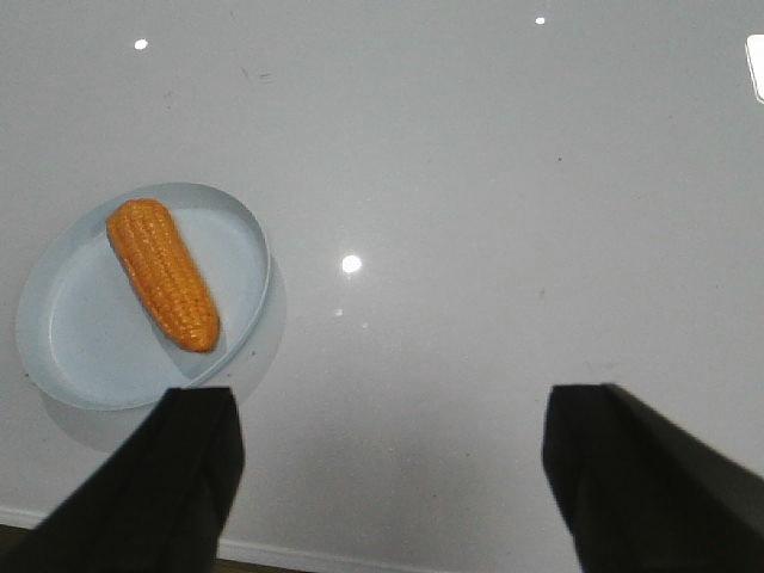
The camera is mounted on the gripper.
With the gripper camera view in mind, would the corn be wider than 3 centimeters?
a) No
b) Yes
b
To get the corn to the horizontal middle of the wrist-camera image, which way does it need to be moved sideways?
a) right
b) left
a
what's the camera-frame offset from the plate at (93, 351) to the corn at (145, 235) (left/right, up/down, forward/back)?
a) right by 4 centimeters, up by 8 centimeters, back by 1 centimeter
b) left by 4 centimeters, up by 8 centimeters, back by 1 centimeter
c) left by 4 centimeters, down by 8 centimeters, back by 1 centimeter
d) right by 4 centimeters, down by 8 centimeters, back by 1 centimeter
a
